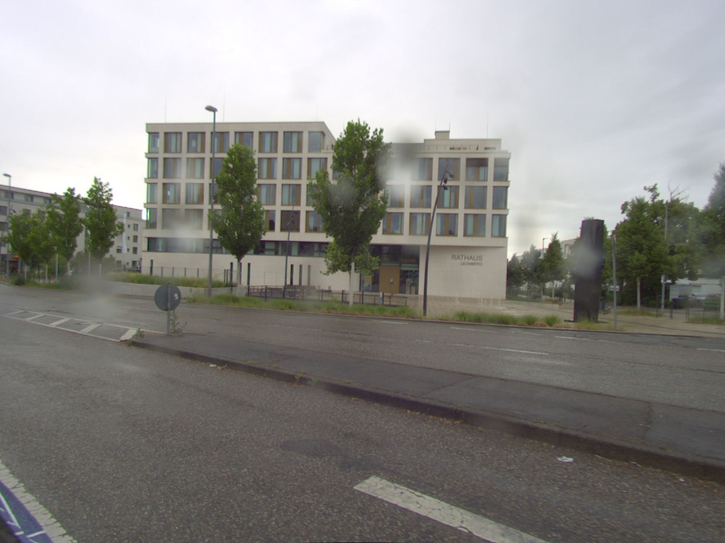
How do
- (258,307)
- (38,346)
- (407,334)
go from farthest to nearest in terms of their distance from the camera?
(258,307) → (407,334) → (38,346)

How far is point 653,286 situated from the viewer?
57827 mm

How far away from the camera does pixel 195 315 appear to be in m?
17.0

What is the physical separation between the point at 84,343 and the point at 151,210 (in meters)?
54.9

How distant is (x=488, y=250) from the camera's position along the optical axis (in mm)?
54193

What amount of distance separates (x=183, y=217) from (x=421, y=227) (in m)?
30.9

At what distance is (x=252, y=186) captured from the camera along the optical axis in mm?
23043

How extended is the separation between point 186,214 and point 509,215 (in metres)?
40.7

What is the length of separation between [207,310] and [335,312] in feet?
18.3

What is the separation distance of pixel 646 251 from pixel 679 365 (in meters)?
25.9

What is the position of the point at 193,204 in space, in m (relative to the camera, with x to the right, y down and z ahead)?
(-22.19, -8.54, 59.00)

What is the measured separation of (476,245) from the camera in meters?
53.9

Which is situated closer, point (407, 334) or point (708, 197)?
point (407, 334)

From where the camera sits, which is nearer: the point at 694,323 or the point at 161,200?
the point at 694,323

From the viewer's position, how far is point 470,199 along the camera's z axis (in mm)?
54224

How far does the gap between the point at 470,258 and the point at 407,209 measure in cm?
955

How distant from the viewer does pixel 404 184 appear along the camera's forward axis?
55.0m

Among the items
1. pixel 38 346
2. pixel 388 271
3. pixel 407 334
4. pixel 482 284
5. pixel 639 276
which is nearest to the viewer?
pixel 38 346

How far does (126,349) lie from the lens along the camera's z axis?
9.08 meters

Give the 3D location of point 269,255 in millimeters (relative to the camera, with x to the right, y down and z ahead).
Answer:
(-12035, -2053, 58324)

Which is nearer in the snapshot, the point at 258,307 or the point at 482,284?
the point at 258,307

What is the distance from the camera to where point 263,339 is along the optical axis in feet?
34.5

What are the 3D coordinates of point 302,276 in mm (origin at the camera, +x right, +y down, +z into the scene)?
(-7648, 609, 57755)
